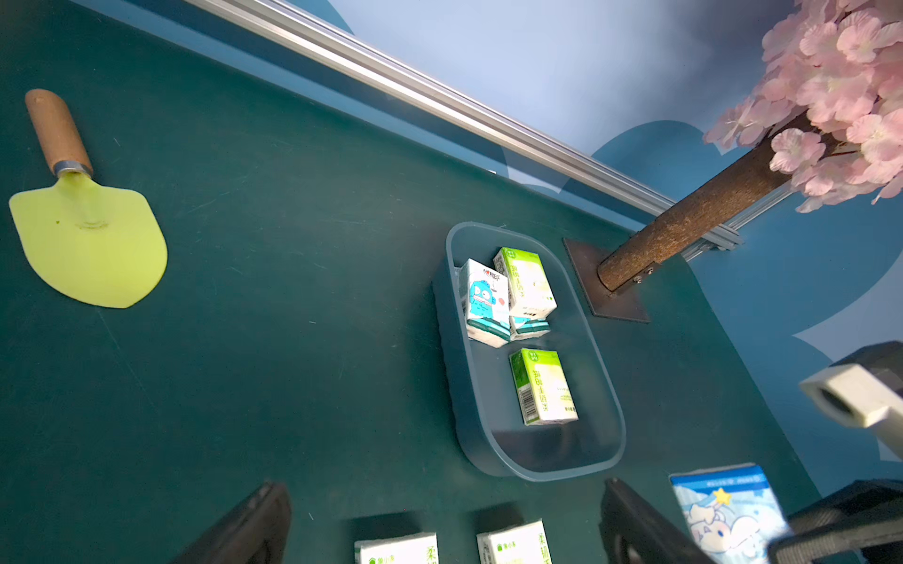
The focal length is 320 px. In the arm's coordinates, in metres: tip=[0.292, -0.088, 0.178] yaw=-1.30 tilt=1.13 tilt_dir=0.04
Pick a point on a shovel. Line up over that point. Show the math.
Shovel: pixel (89, 230)
Where the gripper would land: (344, 509)
Offset right in the picture: about -0.208 m
Offset up in the picture: about 0.155 m
Picture right, in the arm's axes = (cos(yaw), sin(yaw)) = (cos(-1.30), sin(-1.30)) = (0.267, -0.964)
Picture up, in the arm's axes = (-sin(yaw), cos(yaw)) = (0.964, 0.267)
Move = offset right * picture right + offset up * picture up = -0.208 * (0.267, -0.964) + 0.155 * (0.964, 0.267) = (0.094, 0.242) m
Goal = tip + move = (0.292, -0.088) + (0.094, 0.242) = (0.386, 0.154) m
Distance to move = sqrt(0.094^2 + 0.242^2) = 0.260 m
Already lined up (within 0.02 m)? 0.260 >= 0.02, so no
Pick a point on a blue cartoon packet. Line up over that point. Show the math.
Blue cartoon packet: pixel (725, 498)
Where the gripper would land: (344, 509)
Offset right in the picture: about 0.222 m
Offset up in the picture: about 0.004 m
Picture right, in the arm's axes = (cos(yaw), sin(yaw)) = (cos(-1.30), sin(-1.30)) = (0.267, -0.964)
Picture up, in the arm's axes = (-sin(yaw), cos(yaw)) = (0.964, 0.267)
Move = offset right * picture right + offset up * picture up = 0.222 * (0.267, -0.964) + 0.004 * (0.964, 0.267) = (0.063, -0.213) m
Goal = tip + move = (0.292, -0.088) + (0.063, -0.213) = (0.355, -0.301) m
Distance to move = sqrt(0.063^2 + (-0.213)^2) = 0.222 m
Already lined up (within 0.02 m)? 0.222 >= 0.02, so no
